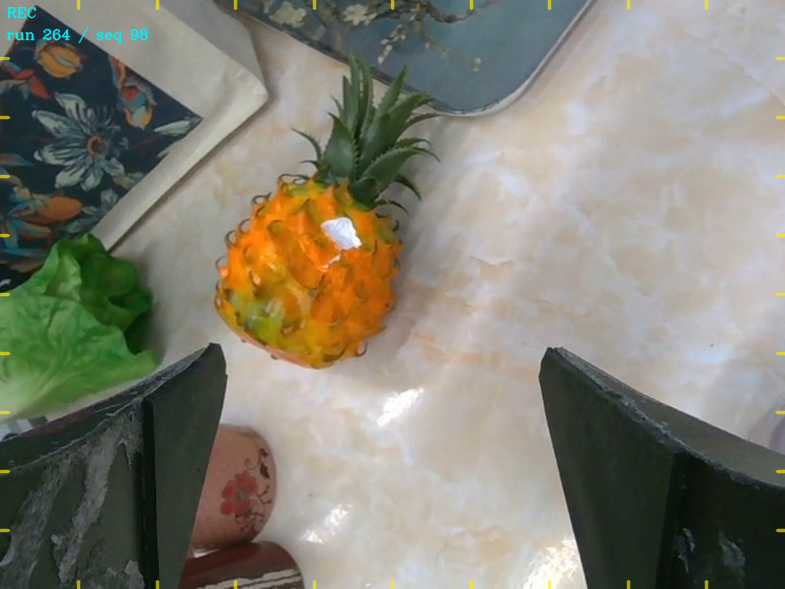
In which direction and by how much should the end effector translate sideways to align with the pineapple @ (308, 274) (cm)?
4.1 cm to the left
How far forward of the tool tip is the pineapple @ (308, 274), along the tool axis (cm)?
10.9 cm
